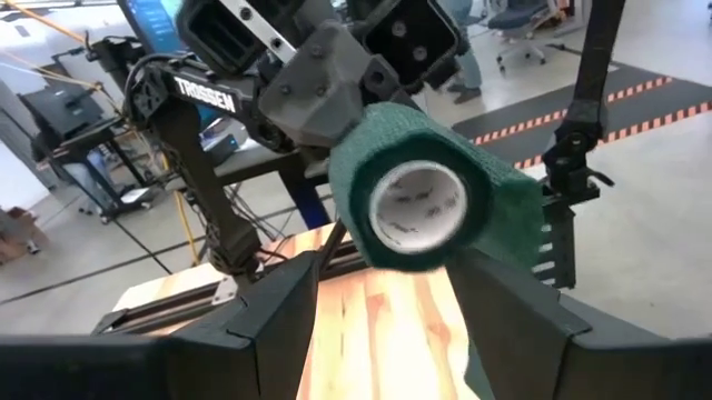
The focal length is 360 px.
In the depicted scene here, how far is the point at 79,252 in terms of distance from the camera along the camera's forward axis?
3.480 metres

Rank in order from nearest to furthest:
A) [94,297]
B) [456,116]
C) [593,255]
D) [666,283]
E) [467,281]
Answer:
[467,281], [666,283], [593,255], [94,297], [456,116]

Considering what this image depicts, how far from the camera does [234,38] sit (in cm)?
19.3

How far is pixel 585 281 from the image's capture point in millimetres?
1451

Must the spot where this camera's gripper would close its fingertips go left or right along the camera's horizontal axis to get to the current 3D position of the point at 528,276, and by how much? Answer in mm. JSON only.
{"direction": "right", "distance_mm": 29}

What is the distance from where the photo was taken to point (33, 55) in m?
3.728

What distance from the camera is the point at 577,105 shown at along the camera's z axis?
0.546 metres

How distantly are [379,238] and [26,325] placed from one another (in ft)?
11.951

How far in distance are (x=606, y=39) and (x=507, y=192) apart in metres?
0.531

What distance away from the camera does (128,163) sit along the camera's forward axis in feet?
12.886

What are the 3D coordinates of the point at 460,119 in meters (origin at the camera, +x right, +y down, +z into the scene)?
(0.897, -0.746, 3.189)

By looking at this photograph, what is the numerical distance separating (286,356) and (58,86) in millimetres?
4522

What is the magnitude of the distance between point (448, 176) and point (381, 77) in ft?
0.393

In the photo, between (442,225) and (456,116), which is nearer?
(442,225)

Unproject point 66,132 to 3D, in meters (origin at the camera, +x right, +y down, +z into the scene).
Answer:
(-2.747, -0.665, 3.346)

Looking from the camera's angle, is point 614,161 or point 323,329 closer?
point 323,329

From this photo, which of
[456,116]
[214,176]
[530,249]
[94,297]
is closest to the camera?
[530,249]

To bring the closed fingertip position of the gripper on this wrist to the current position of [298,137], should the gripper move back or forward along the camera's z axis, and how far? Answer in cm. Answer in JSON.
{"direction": "forward", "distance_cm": 6.4}

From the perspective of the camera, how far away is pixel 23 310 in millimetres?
2843

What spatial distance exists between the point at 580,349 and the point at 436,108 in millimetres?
3735

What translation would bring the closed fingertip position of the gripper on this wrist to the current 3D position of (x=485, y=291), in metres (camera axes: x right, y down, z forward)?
(0.021, 0.002, -0.023)

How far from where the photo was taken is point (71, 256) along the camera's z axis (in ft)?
11.357

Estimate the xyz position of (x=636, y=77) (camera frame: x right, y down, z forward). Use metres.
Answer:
(2.127, -0.967, 2.725)

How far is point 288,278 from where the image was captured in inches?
3.19

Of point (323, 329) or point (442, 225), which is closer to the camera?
point (442, 225)

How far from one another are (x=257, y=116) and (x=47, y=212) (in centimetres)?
534.3

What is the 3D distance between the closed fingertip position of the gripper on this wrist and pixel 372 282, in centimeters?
53.7
